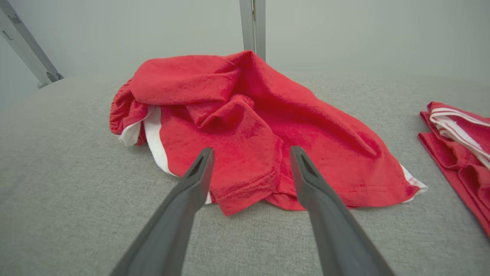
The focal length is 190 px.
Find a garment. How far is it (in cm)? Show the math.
Location: (198, 102)
Edge pixels: (224, 214), (305, 87)
Apparent size = sqrt((305 - 224)**2 + (214 - 87)**2) = 151 px
Actual size ~ 14.5 cm
Depth = focal length * actual size / apparent size = 190 * 14.5 / 151 = 18.2 cm
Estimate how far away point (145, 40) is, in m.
0.711
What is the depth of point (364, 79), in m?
0.341
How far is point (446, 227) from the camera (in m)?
0.150
